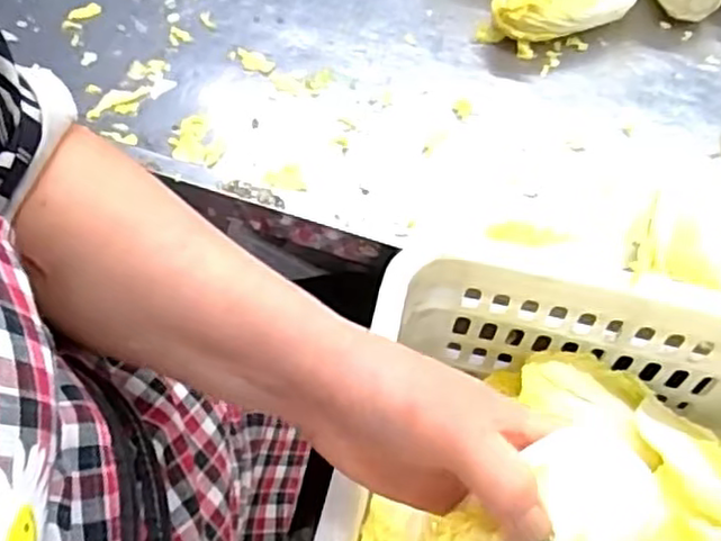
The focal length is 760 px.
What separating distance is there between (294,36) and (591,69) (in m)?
0.28

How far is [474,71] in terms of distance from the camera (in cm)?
70.6

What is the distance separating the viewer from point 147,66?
669 mm

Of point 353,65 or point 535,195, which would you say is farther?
point 353,65

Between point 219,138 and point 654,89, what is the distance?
0.41 meters

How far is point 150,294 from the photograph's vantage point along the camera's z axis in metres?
0.34

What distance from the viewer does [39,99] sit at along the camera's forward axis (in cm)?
34.7

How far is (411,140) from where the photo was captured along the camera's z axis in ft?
2.14

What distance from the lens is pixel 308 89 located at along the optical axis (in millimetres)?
676

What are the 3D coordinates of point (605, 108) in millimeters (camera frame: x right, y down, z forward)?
(226, -149, 688)

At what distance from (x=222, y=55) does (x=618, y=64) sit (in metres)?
0.38

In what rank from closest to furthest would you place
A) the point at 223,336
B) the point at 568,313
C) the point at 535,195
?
the point at 223,336
the point at 568,313
the point at 535,195

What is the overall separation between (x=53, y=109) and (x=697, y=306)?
1.275ft

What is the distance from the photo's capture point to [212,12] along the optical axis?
2.356 feet

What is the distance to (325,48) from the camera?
701 mm

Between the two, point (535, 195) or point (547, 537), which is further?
point (535, 195)

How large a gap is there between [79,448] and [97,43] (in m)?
0.47

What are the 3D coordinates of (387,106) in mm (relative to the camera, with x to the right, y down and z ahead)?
(24, -147, 672)

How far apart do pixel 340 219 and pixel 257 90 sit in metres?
0.17

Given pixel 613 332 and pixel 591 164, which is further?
pixel 591 164

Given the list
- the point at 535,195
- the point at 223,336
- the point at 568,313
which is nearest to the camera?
the point at 223,336

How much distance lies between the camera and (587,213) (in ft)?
2.03

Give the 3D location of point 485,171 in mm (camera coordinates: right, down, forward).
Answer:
(106, -84, 638)
